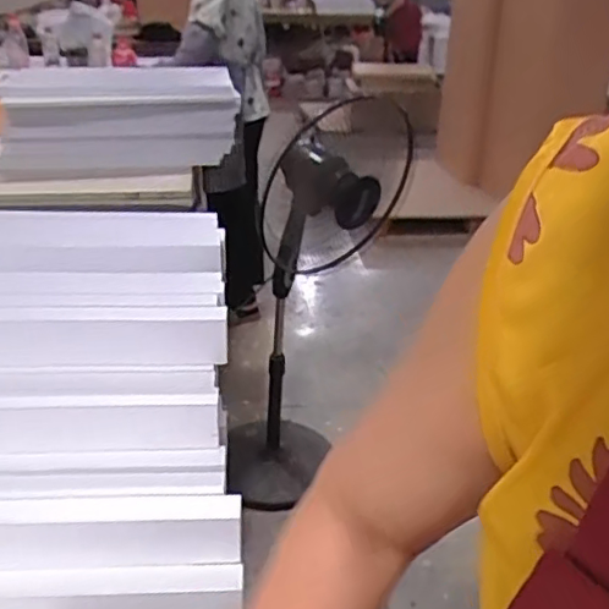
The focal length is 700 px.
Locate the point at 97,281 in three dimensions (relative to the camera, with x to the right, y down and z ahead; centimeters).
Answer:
(-19.8, -2.2, 67.0)

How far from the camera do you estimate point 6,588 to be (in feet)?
1.727

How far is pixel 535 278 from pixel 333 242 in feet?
4.692

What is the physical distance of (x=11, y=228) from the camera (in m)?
0.791

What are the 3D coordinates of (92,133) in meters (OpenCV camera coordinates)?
(-0.534, -0.429, 1.768)

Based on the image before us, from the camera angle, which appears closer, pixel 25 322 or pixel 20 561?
pixel 20 561

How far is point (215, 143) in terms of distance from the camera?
5.845 ft

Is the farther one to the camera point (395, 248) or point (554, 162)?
point (395, 248)

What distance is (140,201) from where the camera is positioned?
5.395ft

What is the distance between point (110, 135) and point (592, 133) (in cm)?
167.3

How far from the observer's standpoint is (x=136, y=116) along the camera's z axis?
1.775 meters

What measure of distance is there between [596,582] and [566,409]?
0.055 metres

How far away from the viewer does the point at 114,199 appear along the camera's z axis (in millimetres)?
1658

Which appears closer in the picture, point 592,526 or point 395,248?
point 592,526

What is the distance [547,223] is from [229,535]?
0.381 meters

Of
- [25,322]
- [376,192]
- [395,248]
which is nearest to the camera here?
[25,322]

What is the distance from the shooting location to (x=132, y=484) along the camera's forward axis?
1.807 ft

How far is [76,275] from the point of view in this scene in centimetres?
69.3

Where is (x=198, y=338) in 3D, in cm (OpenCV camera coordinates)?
(-9.3, 2.9, 61.4)

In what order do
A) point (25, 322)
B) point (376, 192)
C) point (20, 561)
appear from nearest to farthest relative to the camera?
point (20, 561) < point (25, 322) < point (376, 192)

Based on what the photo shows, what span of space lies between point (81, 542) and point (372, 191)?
1052mm

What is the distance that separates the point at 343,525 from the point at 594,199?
234mm

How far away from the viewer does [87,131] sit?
1777 millimetres
